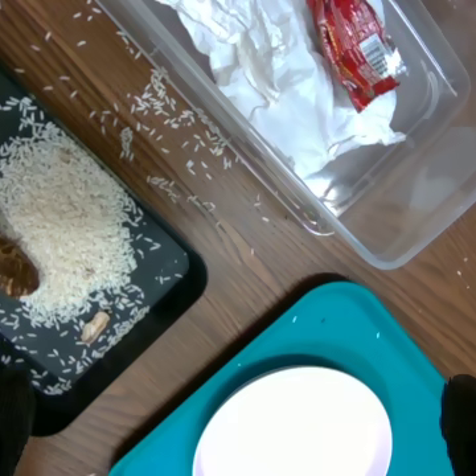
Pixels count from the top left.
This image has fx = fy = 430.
For alignment with the white bowl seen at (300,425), how should the TCP move sideways and vertically in the tool frame? (in meters) Roughly is fine.
Answer: Right 0.05 m, then down 0.25 m.
Determine if the end effector, advanced 0.51 m along its pointing direction, would still be short of the red wrapper. (Y/N)
Answer: N.
Say the move that gets the fingers lined up with the red wrapper. (in meters) Roughly is fine.
Answer: Right 0.09 m, then up 0.06 m.
what is distance of the white bowl to the camera
(in meters) Roughly is fine.
Answer: Roughly 0.39 m.
